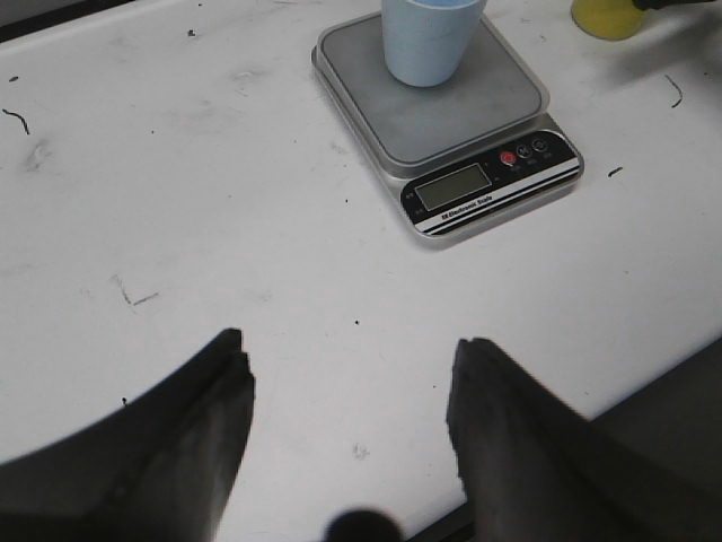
- Give the 3D distance separating pixel (666, 308) and pixel (300, 439). Measure in cm. Leave out the unit.
= 26.3
- Pixel (370, 236) vs pixel (388, 429): how much deeper into the scene is the first (cm)? Leave out the unit.
= 6.1
- How far does pixel (229, 71) lie from the point of view of this shot (cm)? Leave out the unit.
= 46.9
- How far into the scene is pixel (657, 516), counting from the camera (cm)? Leave out the unit.
= 6.3
- Is pixel (300, 439) at less than 20 cm from the camera? Yes or no?
= no
- Judging from the image, how far is pixel (388, 429) from pixel (370, 236) (cm)? Leave out the unit.
= 13.5
- Give me the range from the camera to pixel (666, 308). Measure in cm. Leave out the unit.
= 38.6
- How far away from the viewer does pixel (410, 62) sit (cm)? Leave out the unit.
= 39.4
